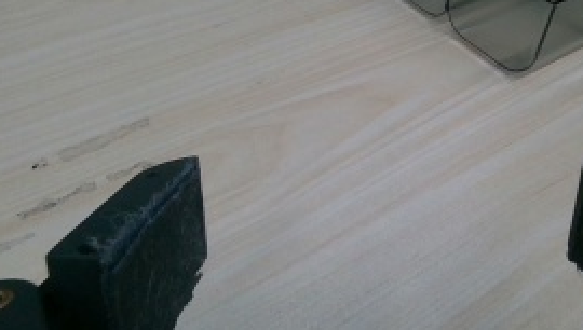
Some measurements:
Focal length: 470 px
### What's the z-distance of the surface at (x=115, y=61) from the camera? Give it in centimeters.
Roughly 26.0 centimetres.

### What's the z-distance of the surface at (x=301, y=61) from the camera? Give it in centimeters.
Roughly 24.8 centimetres.

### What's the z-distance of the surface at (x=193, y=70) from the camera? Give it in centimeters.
Roughly 25.0 centimetres.

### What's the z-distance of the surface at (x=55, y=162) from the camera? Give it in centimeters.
Roughly 21.6 centimetres.

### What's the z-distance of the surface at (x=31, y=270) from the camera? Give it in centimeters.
Roughly 18.2 centimetres.

